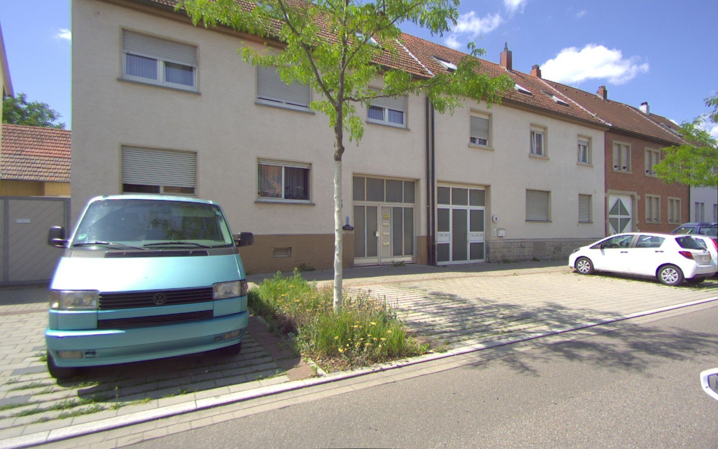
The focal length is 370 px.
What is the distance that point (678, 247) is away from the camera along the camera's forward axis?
1059cm

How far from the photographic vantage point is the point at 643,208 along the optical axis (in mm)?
24170

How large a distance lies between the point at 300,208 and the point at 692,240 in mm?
12156

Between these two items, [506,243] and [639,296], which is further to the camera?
[506,243]

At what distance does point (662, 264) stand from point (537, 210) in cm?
766

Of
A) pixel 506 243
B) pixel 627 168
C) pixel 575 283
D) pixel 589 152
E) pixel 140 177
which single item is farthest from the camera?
pixel 627 168

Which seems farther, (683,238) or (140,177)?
(683,238)

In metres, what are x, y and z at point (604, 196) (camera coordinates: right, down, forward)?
(14.17, -1.71, 21.51)

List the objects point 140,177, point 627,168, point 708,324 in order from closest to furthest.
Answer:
1. point 708,324
2. point 140,177
3. point 627,168

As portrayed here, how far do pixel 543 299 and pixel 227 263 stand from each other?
21.9 feet

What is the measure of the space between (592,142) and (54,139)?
30844 millimetres

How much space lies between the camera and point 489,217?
1640 cm

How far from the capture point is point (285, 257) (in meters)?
11.5

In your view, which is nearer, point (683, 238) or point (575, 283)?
point (575, 283)

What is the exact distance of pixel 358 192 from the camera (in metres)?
13.2

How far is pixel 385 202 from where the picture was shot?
13.8m

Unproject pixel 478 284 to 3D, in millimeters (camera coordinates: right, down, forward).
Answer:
(3033, 1448, 9605)

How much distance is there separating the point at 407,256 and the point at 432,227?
150 centimetres

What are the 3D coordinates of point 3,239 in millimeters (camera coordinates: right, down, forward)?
(-8132, 261, 8360)

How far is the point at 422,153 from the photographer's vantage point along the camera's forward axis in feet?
47.2

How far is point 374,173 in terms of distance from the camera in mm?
13353

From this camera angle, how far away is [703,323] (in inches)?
243

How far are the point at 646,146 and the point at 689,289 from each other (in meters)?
18.8
